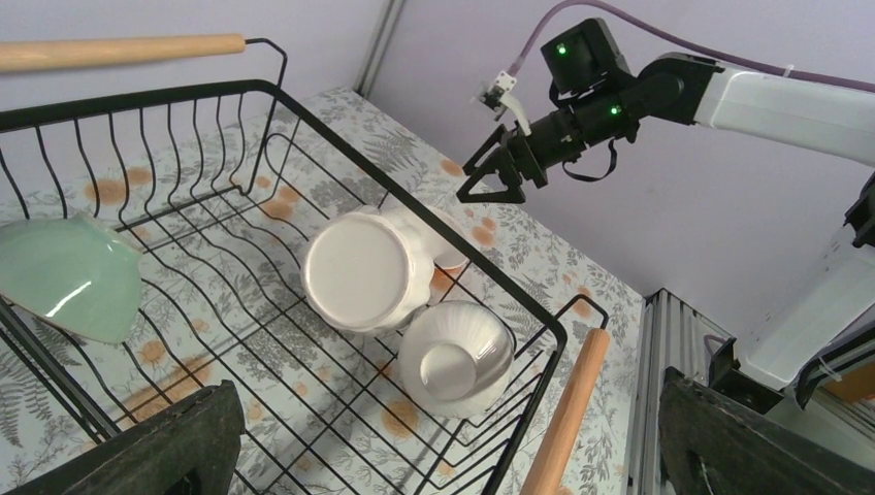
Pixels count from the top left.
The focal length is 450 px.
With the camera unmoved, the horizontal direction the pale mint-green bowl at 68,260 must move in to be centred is right.
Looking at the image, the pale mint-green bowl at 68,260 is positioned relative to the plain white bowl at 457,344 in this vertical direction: up.
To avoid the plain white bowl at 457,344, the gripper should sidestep left.
